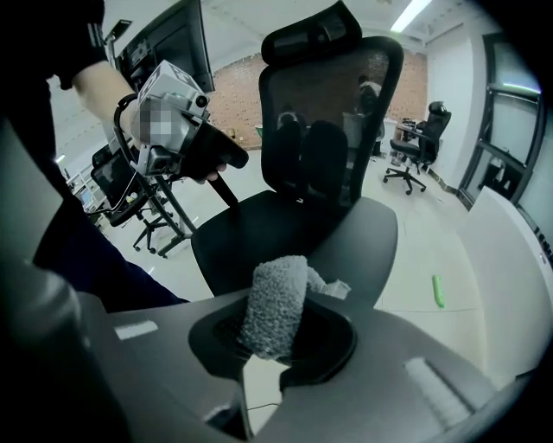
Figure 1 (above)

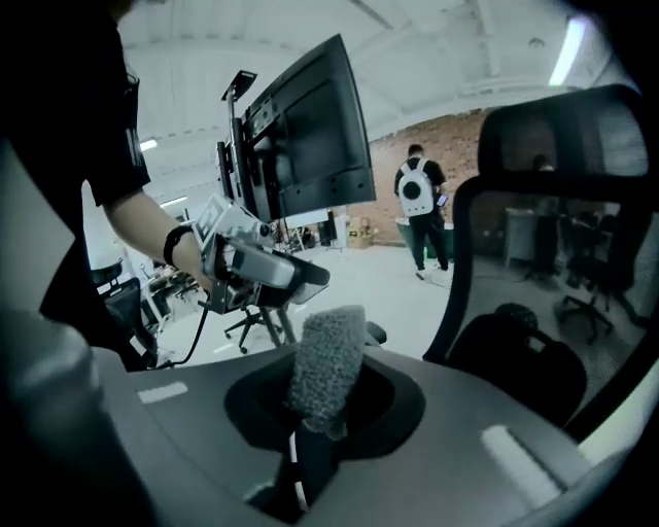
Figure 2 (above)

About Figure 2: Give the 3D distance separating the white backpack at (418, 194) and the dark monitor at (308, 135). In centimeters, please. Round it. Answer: 127 centimeters
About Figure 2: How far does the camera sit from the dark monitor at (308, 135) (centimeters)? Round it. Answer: 45 centimeters
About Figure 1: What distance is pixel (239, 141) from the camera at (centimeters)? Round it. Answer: 343 centimeters
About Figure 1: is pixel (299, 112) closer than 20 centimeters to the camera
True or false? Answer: false
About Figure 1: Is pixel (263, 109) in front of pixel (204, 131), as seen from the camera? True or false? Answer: false
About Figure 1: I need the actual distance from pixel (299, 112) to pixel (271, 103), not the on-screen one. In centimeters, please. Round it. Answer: 15 centimeters
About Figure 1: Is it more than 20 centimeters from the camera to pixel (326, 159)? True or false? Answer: true
